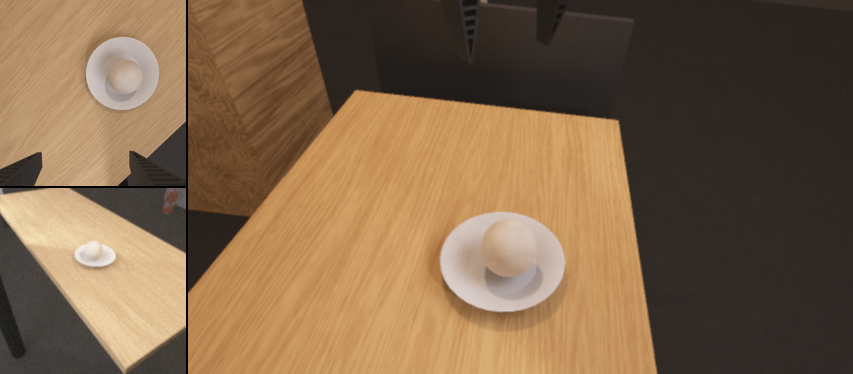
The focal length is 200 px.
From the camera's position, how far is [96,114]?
0.434m

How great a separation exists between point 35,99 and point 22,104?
3.0 centimetres

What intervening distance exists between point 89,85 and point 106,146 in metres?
0.144

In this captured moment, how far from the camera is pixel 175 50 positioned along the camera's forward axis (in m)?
0.407

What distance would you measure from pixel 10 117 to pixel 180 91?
0.378 metres

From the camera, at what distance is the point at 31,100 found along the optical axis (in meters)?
0.439

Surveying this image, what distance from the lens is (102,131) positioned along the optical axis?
438 mm

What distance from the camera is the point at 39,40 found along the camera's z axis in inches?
16.60

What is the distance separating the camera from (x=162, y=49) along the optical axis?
1.338 feet

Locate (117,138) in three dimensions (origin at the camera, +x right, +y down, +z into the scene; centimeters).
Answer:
(5.6, 10.1, 43.8)

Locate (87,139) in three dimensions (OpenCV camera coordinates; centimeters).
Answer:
(-1.2, 10.4, 44.2)

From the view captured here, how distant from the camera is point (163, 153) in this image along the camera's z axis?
1291 mm

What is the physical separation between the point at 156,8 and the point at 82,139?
0.319m

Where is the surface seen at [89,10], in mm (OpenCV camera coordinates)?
(-7, -170, 408)

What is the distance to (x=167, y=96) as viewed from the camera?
0.419 metres

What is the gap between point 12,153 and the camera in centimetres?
45.8
